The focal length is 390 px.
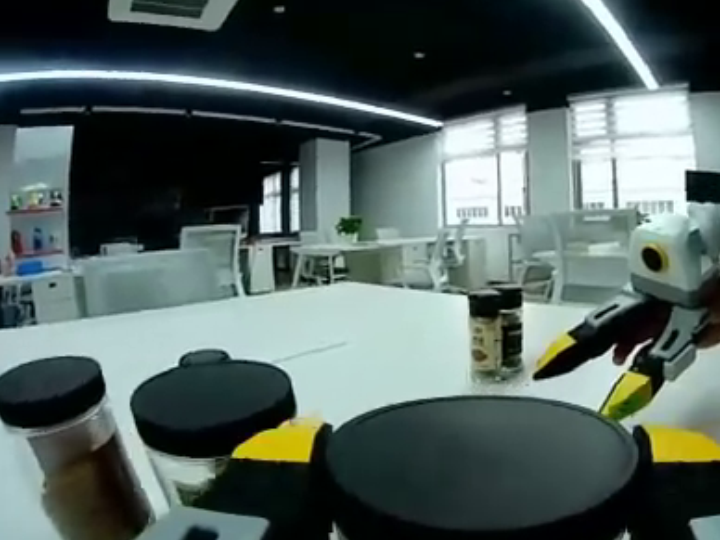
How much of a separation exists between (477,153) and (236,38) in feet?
12.500

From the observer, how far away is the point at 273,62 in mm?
3379

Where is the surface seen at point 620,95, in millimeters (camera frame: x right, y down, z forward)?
(2983, -2121, 3551)

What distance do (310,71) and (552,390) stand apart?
4019 millimetres

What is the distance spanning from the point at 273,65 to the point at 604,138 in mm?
3840

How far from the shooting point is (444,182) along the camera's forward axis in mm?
5853

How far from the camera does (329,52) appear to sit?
10.792ft

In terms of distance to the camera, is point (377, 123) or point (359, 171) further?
point (359, 171)

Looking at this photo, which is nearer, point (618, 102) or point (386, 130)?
point (618, 102)

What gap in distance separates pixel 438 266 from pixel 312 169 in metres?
3.548

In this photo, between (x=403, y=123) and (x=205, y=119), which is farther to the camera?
(x=403, y=123)

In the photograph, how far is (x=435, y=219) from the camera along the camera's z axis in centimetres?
592.6

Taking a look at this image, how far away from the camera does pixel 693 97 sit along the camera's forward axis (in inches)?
111.13

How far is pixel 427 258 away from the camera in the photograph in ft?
14.988

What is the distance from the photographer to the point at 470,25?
2714mm

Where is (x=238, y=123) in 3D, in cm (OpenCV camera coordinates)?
(-188.8, -205.6, 528.5)

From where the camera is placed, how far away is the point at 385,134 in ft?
21.015

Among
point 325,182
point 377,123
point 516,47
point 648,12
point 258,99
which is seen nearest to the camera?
point 648,12

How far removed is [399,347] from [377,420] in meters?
0.515

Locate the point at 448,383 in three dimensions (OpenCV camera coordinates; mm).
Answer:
(102, 138, 452)

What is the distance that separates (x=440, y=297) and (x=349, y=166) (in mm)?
6546

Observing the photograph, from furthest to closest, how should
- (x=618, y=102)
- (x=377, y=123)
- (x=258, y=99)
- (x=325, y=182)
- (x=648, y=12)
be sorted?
1. (x=325, y=182)
2. (x=377, y=123)
3. (x=258, y=99)
4. (x=618, y=102)
5. (x=648, y=12)

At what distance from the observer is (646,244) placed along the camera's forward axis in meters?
0.253
